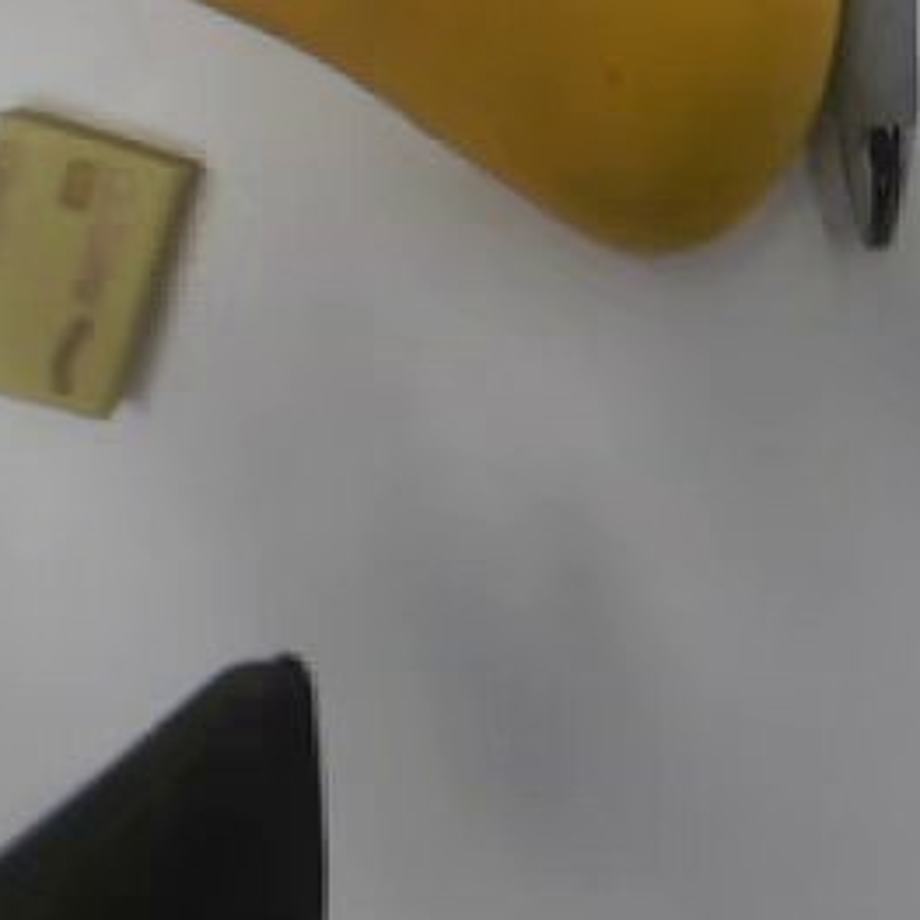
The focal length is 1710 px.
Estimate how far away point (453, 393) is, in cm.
21.8
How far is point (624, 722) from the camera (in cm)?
23.0
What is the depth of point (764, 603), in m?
0.23
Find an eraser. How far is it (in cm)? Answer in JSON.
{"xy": [85, 208], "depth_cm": 19.5}
